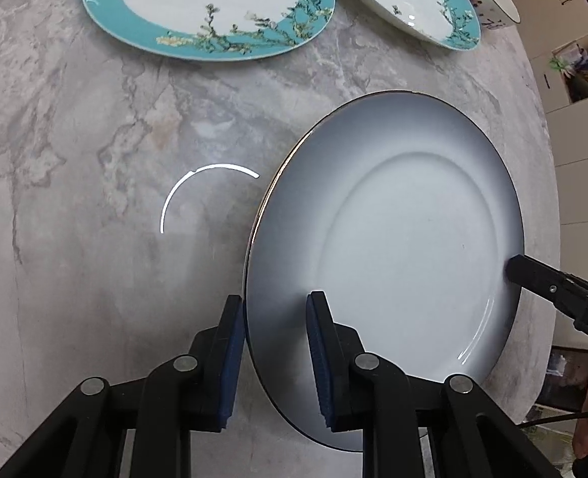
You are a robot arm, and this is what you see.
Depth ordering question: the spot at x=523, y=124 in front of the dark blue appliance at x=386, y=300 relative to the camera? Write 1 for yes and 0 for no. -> I don't see the dark blue appliance anywhere in the frame.
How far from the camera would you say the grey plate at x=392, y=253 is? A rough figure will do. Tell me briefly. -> 152 mm from the camera.
